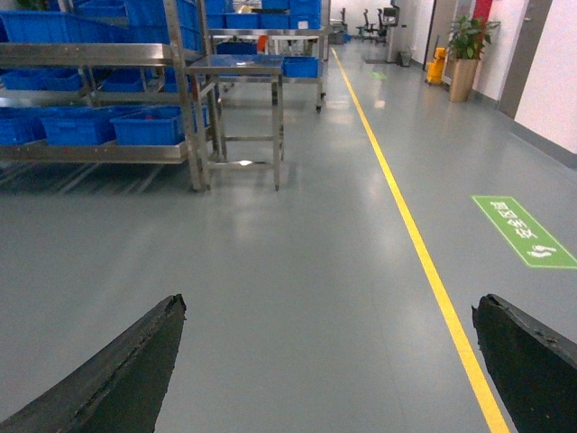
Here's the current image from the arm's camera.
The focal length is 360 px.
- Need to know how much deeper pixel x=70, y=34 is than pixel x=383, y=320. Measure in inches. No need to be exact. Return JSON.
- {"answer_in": 19}
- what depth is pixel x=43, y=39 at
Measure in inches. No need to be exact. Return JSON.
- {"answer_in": 75}
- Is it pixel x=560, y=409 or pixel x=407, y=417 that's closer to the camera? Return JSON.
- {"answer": "pixel x=560, y=409"}
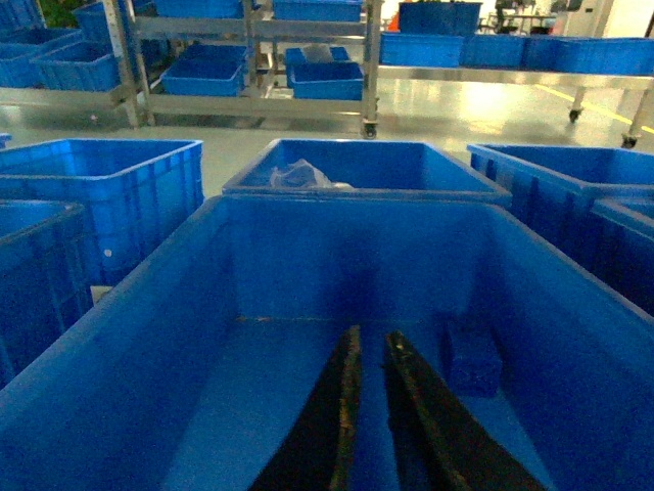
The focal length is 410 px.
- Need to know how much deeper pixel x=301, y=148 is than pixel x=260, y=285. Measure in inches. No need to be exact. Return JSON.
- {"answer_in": 16}
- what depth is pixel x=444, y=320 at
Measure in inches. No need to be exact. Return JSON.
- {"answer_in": 20}
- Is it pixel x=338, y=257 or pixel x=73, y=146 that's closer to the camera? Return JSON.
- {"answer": "pixel x=338, y=257"}
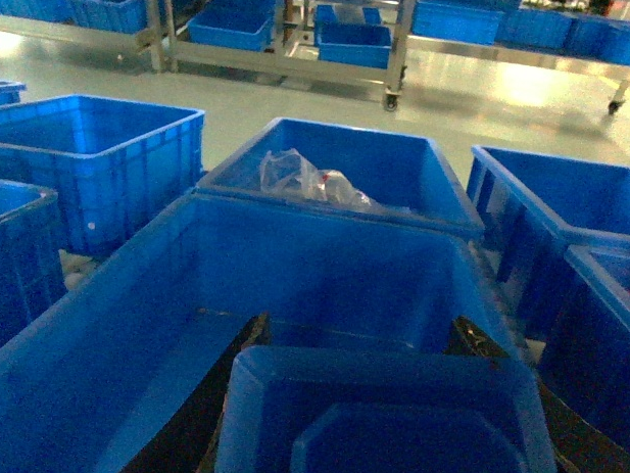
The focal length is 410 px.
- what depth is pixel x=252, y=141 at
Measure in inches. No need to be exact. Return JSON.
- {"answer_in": 29}
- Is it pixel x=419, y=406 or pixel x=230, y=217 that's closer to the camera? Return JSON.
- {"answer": "pixel x=419, y=406"}
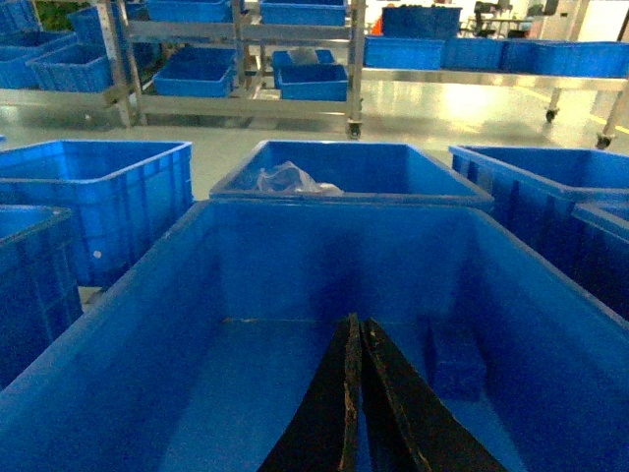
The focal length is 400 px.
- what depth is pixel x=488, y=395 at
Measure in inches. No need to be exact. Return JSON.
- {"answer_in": 15}
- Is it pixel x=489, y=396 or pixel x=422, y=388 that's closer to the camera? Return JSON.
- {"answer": "pixel x=422, y=388"}
